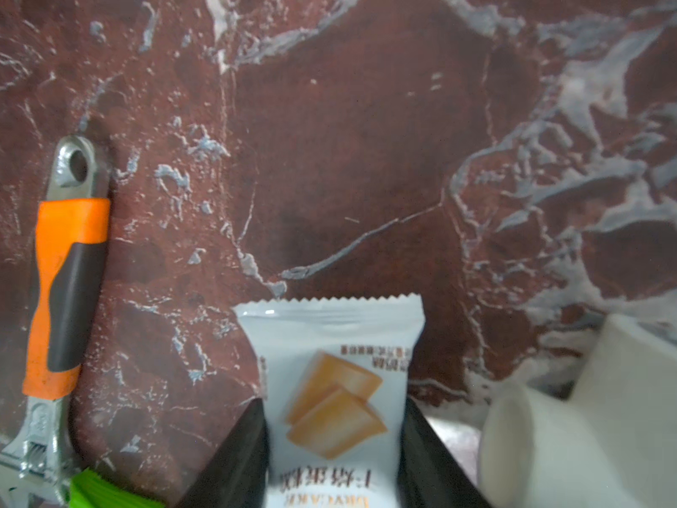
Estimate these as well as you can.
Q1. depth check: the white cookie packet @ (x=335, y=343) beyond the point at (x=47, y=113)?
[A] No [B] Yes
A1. [A] No

